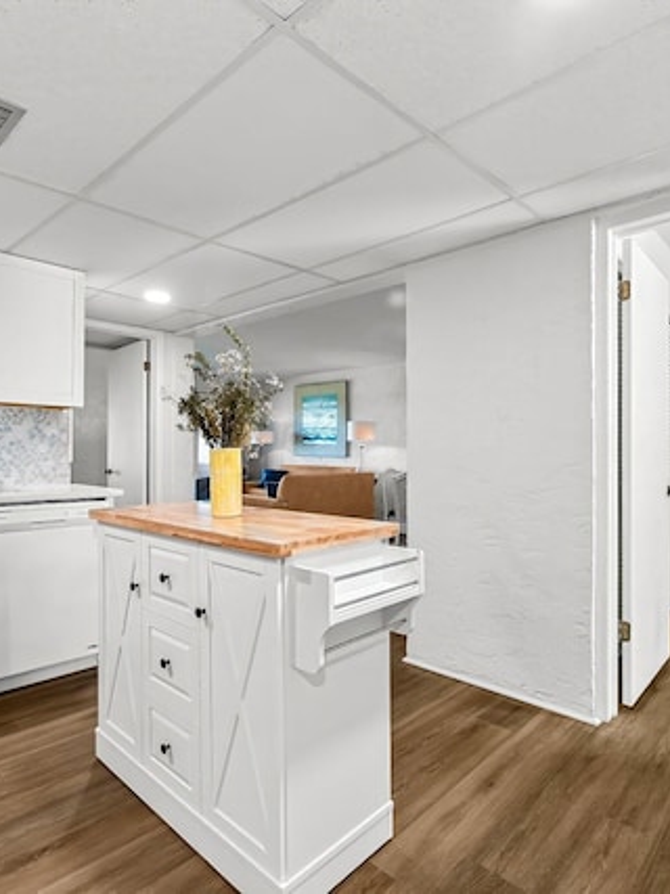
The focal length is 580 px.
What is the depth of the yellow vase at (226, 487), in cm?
203.3
